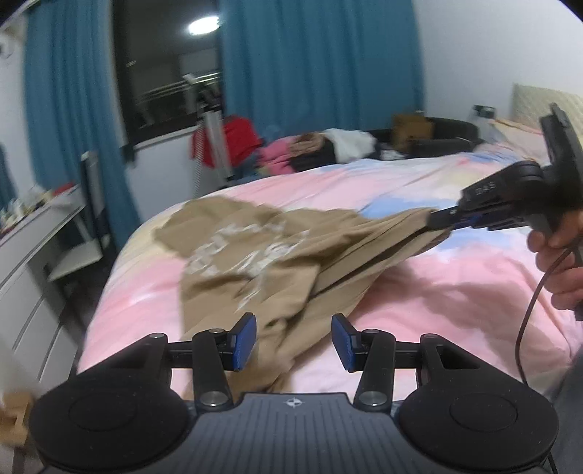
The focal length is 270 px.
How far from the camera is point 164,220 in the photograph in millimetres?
674

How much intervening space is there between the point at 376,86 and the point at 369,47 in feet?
1.041

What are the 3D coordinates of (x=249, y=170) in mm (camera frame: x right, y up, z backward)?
(-251, 492, -1578)

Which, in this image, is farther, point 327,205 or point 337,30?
point 337,30

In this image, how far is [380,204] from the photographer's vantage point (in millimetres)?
625

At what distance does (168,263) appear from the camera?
0.507 meters

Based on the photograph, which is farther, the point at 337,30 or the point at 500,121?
the point at 337,30

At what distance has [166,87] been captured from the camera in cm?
151.7

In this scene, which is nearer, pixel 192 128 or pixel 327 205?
pixel 327 205

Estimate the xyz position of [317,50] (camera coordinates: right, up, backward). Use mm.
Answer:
(181, 1383, -1477)

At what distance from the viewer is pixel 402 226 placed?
0.270 meters

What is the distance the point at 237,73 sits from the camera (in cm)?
141.4

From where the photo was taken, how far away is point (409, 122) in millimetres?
1647

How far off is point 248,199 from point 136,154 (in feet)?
4.440

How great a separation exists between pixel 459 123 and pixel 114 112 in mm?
2372

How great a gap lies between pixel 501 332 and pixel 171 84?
2.125m

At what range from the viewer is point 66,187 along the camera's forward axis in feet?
4.233
